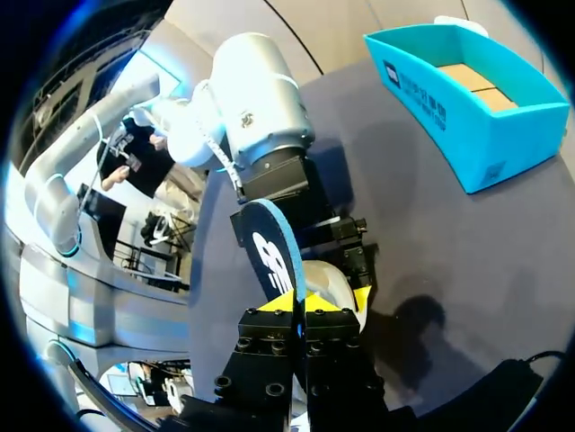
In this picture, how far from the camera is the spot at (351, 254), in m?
approximately 0.186 metres

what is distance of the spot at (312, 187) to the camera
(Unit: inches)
approximately 6.6 inches

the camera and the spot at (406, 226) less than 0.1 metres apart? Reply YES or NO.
NO

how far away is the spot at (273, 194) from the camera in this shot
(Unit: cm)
approximately 17.2 centimetres

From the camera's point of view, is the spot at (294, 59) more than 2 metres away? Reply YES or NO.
NO

